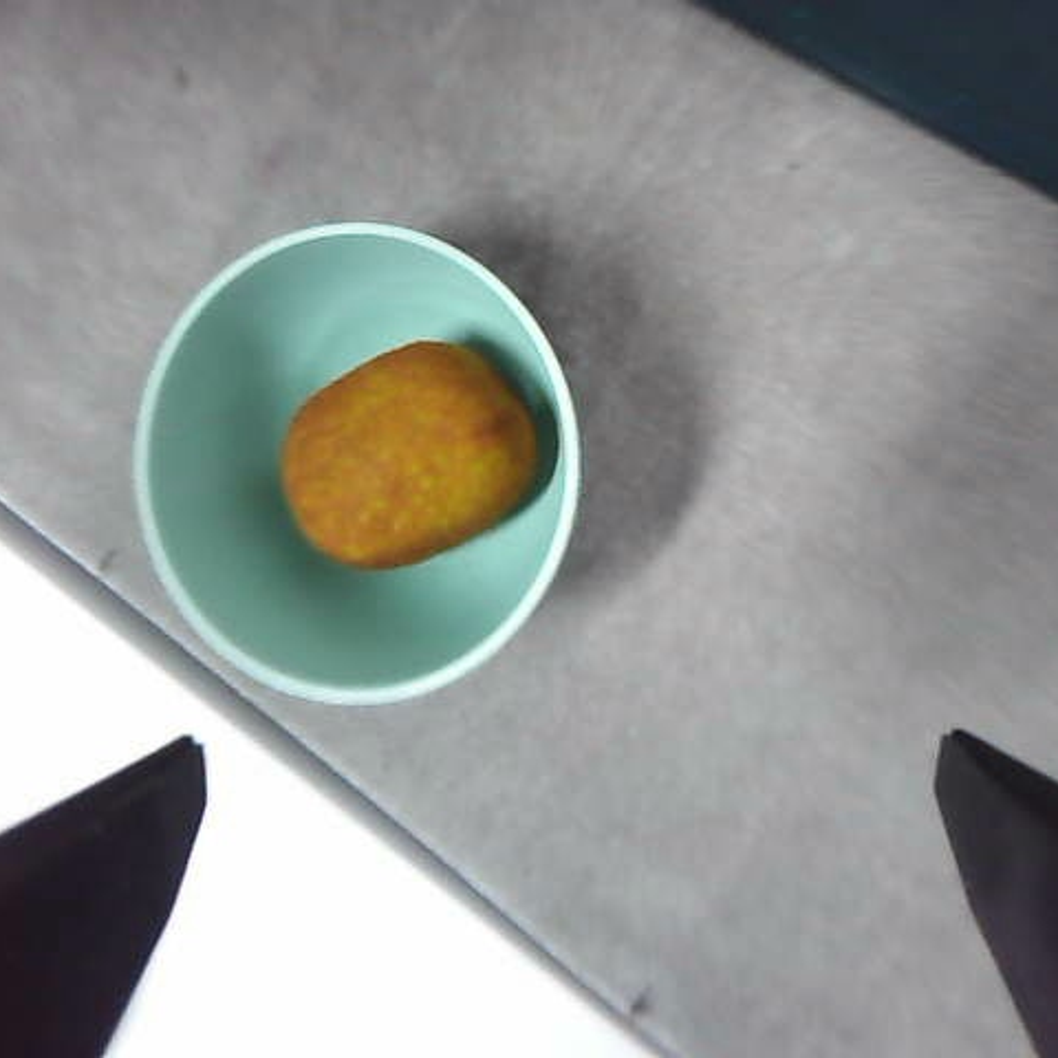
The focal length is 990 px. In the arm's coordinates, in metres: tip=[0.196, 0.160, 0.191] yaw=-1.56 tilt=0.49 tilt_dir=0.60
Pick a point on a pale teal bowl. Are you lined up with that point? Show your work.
Pale teal bowl: pixel (329, 296)
Where the gripper would land: (737, 649)
Gap right in the image: about -0.106 m
Gap up in the image: about 0.096 m
Image right, in the arm's axes = (cos(yaw), sin(yaw)) = (cos(-1.56), sin(-1.56)) = (0.011, -1.000)
Image up, in the arm's axes = (-sin(yaw), cos(yaw)) = (1.000, 0.011)
Move = gap right * image right + gap up * image up = -0.106 * (0.011, -1.000) + 0.096 * (1.000, 0.011) = (0.095, 0.107) m
Goal = tip + move = (0.196, 0.160) + (0.095, 0.107) = (0.291, 0.267) m
Length of the move = sqrt(0.095^2 + 0.107^2) = 0.143 m
Lined up (within 0.02 m)? 0.143 >= 0.02, so no
